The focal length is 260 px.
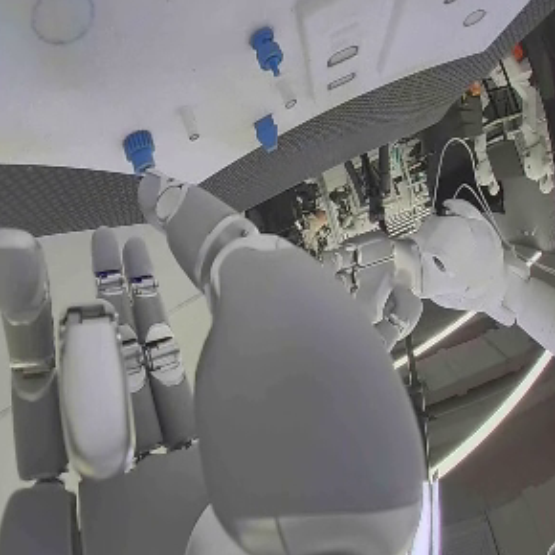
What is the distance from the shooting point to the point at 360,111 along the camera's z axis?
0.34 meters

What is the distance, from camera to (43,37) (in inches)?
2.17

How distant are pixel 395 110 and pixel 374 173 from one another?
0.45m

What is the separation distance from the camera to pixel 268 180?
53.0 cm

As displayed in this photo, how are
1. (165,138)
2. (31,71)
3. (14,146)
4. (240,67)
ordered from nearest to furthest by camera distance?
(31,71)
(14,146)
(240,67)
(165,138)

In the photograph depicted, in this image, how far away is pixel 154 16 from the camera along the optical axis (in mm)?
82

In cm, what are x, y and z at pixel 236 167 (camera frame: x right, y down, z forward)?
(-5.5, -12.6, 35.7)

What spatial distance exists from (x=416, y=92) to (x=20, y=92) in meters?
0.44

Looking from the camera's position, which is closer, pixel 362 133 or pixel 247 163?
pixel 247 163

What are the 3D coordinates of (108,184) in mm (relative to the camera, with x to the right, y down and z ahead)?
(-158, -75, 207)

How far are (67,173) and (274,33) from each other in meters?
0.17

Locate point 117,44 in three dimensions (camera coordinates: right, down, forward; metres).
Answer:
(-0.065, -0.087, 0.084)

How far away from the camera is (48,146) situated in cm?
11.0

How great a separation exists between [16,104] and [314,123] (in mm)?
311

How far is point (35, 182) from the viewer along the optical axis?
0.430 feet

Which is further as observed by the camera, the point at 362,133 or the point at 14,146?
the point at 362,133

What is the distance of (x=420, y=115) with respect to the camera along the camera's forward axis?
44.6cm

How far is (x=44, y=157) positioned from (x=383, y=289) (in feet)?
1.07

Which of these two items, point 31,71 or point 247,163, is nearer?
point 31,71

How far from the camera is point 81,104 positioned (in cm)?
10.0

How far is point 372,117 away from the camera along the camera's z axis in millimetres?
376

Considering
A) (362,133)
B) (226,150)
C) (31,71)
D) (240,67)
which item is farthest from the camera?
(362,133)

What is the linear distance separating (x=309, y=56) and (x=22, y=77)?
0.17 metres
